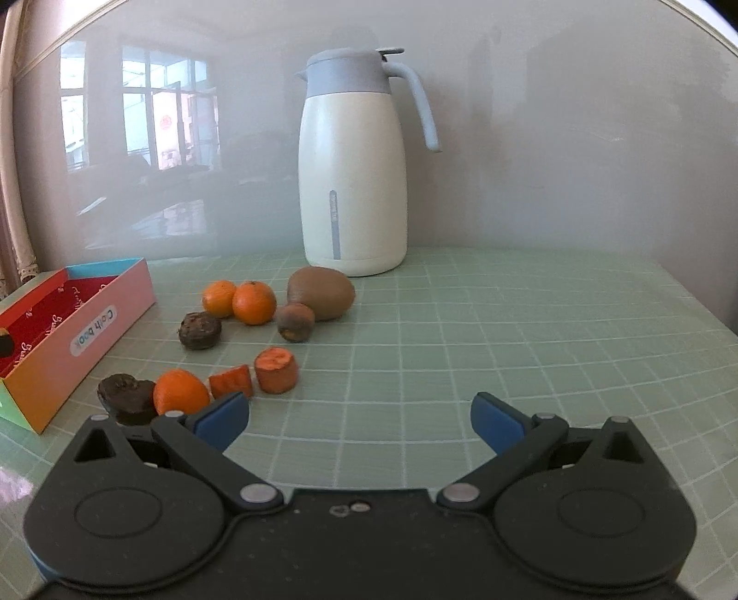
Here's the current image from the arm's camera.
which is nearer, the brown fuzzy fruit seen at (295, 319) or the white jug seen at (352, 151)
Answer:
The brown fuzzy fruit
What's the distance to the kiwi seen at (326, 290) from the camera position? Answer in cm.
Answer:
29.9 cm
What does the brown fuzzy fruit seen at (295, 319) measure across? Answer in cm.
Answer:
3.2 cm
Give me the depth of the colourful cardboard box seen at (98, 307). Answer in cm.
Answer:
26.4 cm
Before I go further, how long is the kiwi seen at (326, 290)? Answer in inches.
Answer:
2.4 in
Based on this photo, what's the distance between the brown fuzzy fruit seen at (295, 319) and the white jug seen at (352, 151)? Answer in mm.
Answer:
190 mm
